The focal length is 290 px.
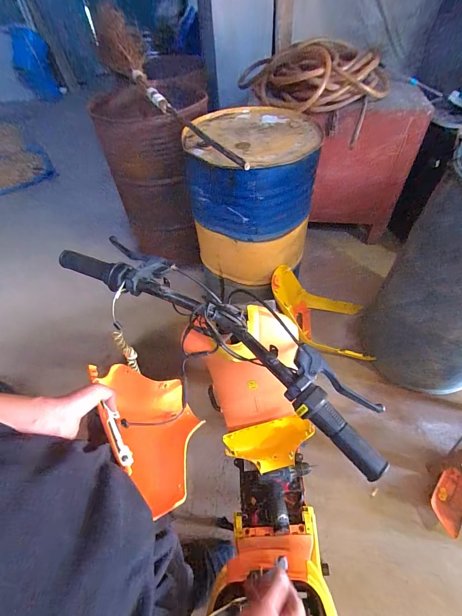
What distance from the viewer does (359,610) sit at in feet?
3.111

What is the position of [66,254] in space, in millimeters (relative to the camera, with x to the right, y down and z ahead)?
(-311, -100, 567)

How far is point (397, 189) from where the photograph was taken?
1.757 meters

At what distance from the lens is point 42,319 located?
7.367 ft

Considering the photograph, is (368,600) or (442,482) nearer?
(368,600)

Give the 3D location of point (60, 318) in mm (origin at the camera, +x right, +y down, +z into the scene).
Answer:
(-1301, 83, 2271)

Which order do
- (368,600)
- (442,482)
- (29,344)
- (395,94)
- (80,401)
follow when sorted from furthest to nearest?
(29,344) > (395,94) > (442,482) > (368,600) > (80,401)

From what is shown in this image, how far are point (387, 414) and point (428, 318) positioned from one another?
19.74 inches

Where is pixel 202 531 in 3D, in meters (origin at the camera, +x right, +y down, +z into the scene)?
(-0.110, 0.854, 1.095)

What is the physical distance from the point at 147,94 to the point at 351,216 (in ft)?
4.504

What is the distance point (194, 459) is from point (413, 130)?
189.9 centimetres

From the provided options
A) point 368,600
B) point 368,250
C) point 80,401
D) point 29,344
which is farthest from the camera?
point 29,344

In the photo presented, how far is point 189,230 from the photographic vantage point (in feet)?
5.207

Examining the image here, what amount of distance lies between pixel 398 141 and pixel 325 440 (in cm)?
152.8

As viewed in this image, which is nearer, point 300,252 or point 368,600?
point 368,600

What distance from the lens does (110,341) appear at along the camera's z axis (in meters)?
2.304

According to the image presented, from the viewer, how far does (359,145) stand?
1.561 meters

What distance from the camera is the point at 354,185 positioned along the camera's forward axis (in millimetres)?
1768

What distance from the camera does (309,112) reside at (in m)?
1.398

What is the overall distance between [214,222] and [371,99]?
105.2 centimetres

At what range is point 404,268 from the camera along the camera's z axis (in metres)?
1.079

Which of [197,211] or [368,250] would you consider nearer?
[197,211]

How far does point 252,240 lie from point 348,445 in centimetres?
99.4
